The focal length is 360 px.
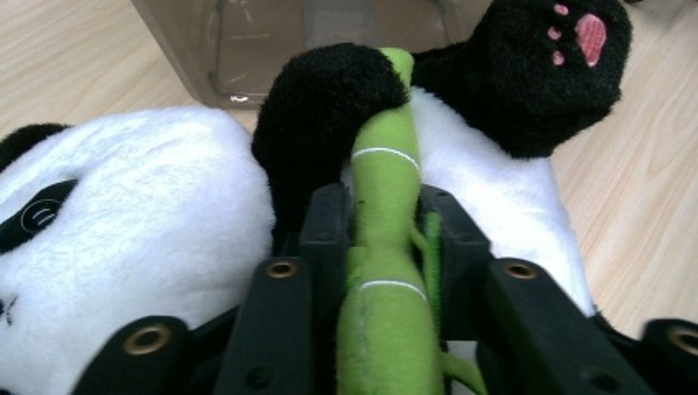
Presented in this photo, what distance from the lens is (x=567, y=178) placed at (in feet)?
0.738

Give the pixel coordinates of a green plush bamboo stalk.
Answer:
(387, 247)

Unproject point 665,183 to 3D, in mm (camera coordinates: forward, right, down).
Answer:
(230, 205, -9)

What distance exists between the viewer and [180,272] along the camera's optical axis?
8.3 centimetres

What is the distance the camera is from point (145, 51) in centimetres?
23.8

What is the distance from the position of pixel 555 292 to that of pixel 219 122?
10.4 centimetres

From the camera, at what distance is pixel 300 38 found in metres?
0.253

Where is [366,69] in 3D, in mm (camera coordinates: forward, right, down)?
(94, 5, -34)

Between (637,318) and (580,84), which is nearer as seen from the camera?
(580,84)

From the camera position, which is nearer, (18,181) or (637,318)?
(18,181)

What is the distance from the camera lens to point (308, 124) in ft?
0.340

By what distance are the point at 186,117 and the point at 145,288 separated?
6.1 centimetres

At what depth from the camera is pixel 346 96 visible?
97 millimetres

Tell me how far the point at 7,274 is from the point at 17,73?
0.217m

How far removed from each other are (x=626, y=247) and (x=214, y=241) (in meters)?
0.231

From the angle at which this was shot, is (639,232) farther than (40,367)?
Yes

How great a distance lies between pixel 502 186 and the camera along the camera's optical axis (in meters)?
0.108

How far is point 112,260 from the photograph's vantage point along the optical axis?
0.264 ft
